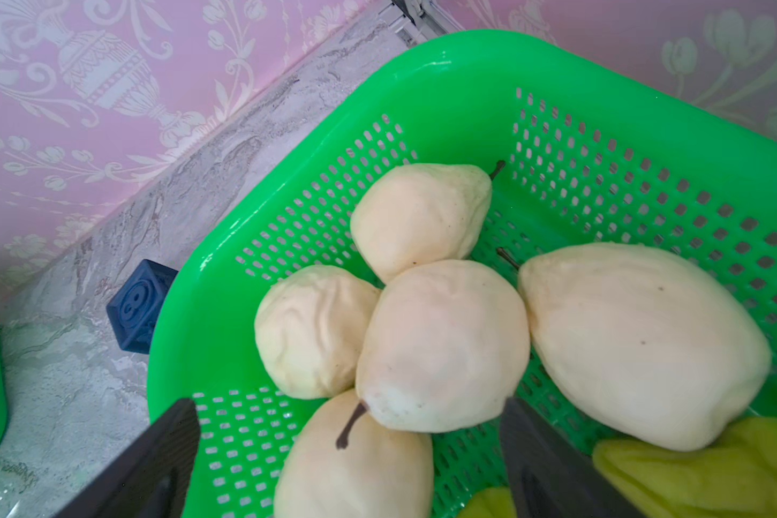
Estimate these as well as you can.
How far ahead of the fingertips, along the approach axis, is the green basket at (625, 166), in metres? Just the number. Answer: 0.087
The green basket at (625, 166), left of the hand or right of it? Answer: right
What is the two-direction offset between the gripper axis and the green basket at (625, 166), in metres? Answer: 0.120 to the right and 0.036 up
